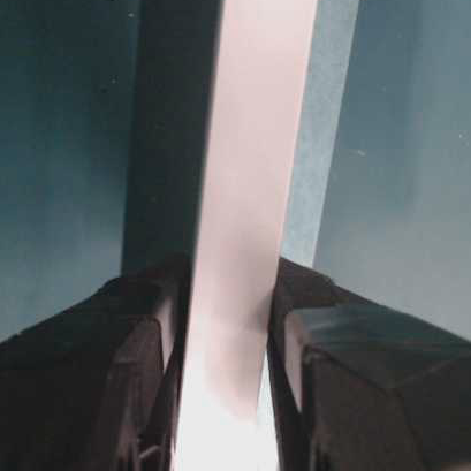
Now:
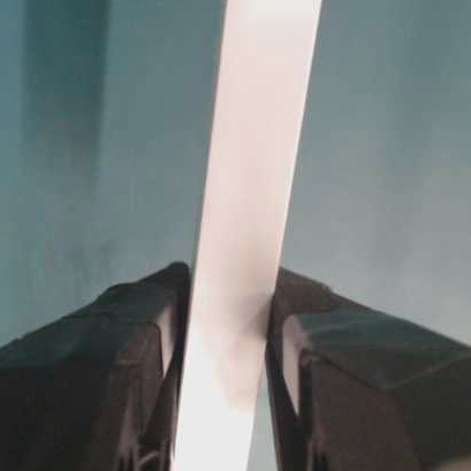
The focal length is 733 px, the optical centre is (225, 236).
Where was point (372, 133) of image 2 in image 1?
out of view
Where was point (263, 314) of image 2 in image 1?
moved
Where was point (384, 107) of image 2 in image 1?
out of view
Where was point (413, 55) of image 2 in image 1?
out of view
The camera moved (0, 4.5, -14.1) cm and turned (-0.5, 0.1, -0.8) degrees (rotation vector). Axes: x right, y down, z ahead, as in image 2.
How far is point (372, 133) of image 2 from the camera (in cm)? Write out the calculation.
Same point in image 1: out of view, so can't triangulate
Estimated depth ~ 32.1 cm
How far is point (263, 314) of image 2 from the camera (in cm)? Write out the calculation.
Same point in image 1: it moved, so can't triangulate
Estimated depth ~ 13.8 cm
